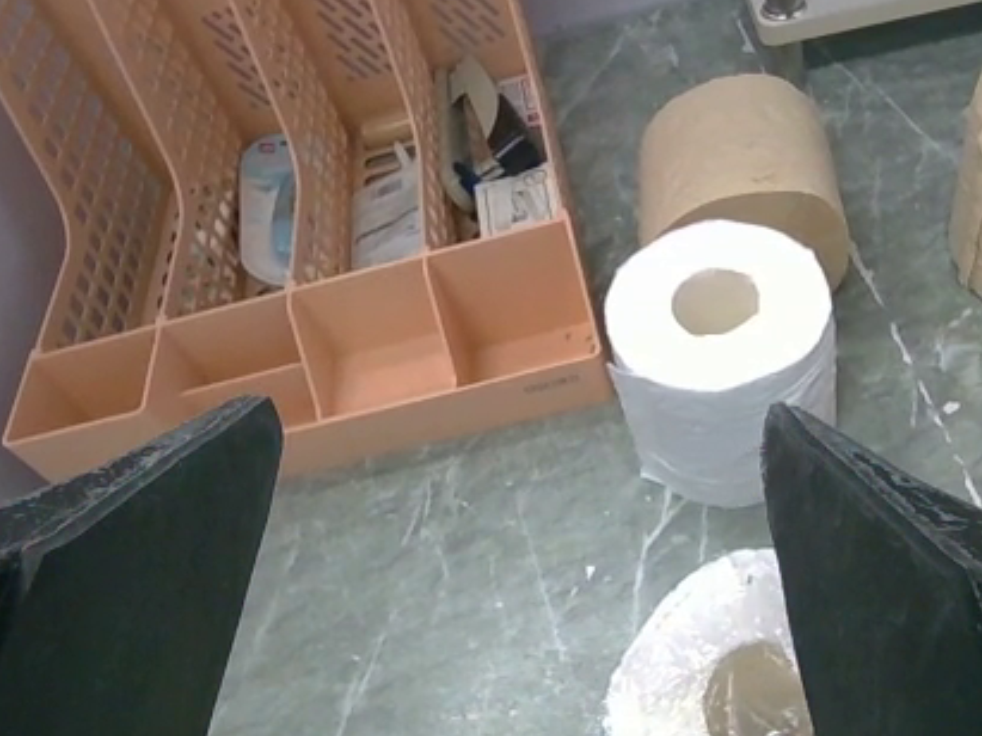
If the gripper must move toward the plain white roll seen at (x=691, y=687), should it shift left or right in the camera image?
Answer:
right
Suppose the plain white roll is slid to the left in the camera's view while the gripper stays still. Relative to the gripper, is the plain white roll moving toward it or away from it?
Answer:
toward it
